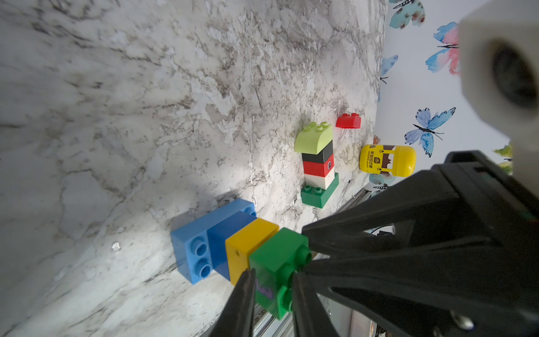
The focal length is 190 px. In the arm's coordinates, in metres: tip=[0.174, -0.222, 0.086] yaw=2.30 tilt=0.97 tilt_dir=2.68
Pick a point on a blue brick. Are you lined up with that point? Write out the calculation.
Blue brick: pixel (231, 225)
Going straight down, the gripper lands at: (229, 256)
Gap right in the picture ≈ 0.014 m
Gap up in the picture ≈ 0.011 m
Picture right, in the arm's axes = (cos(yaw), sin(yaw)) = (cos(2.30), sin(2.30)) = (-0.666, 0.746)
Picture up, in the arm's axes = (-sin(yaw), cos(yaw)) = (-0.746, -0.666)
Move = gap right × picture right + gap up × picture up = 0.014 × (-0.666, 0.746) + 0.011 × (-0.746, -0.666) = (-0.018, 0.003) m
New position = tip + move = (0.174, -0.222) + (-0.018, 0.003) = (0.156, -0.219) m
Length of the move = √((-0.018)² + 0.003²) = 0.018 m
Lined up (within 0.02 m)? 0.018 < 0.02, so yes
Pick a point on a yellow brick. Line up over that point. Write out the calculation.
Yellow brick: pixel (244, 242)
Going straight down, the gripper lands at: (229, 256)
Gap right in the picture ≈ 0.004 m
Gap up in the picture ≈ 0.010 m
Picture right, in the arm's axes = (cos(yaw), sin(yaw)) = (cos(2.30), sin(2.30)) = (-0.666, 0.746)
Picture up, in the arm's axes = (-sin(yaw), cos(yaw)) = (-0.746, -0.666)
Move = gap right × picture right + gap up × picture up = 0.004 × (-0.666, 0.746) + 0.010 × (-0.746, -0.666) = (-0.010, -0.004) m
New position = tip + move = (0.174, -0.222) + (-0.010, -0.004) = (0.164, -0.226) m
Length of the move = √((-0.010)² + (-0.004)²) = 0.011 m
Lined up before the move (within 0.02 m)? 0.011 < 0.02, so yes
